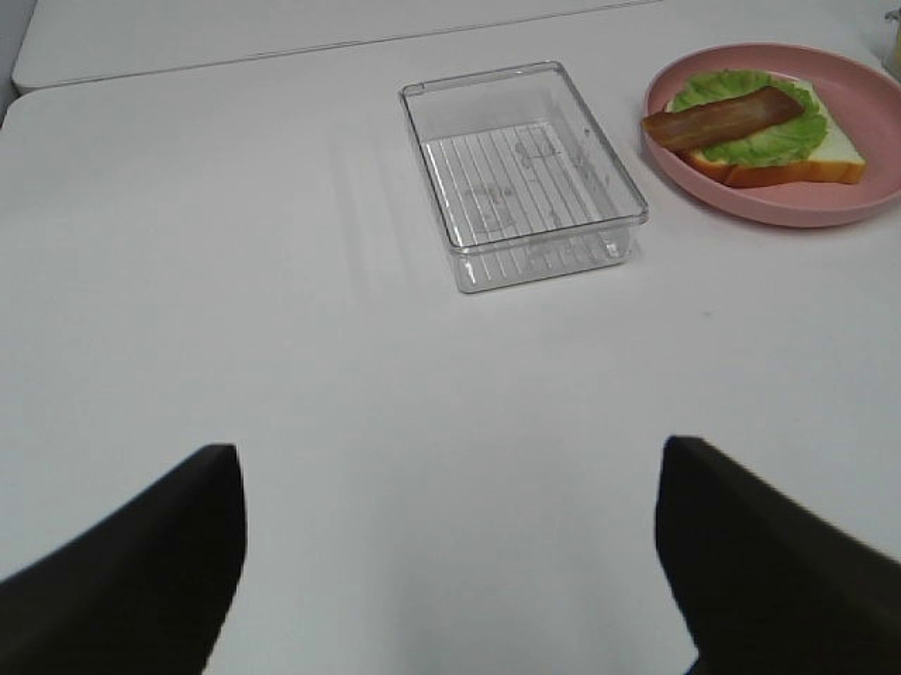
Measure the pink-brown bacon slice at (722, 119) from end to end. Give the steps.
Real size ≈ 12.0 cm
Endpoints: (651, 137), (796, 101)
Apparent size = sqrt((796 - 651)^2 + (137 - 101)^2) = 149 px
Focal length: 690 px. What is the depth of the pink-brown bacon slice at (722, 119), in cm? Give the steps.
Depth = focal length * real size / apparent size = 690 * 12.0 / 149 = 55.6 cm
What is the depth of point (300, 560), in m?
0.36
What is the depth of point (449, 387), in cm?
42.3
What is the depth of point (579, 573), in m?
0.35
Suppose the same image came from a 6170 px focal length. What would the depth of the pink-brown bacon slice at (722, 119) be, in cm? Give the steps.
Depth = focal length * real size / apparent size = 6170 * 12.0 / 149 = 496.9 cm
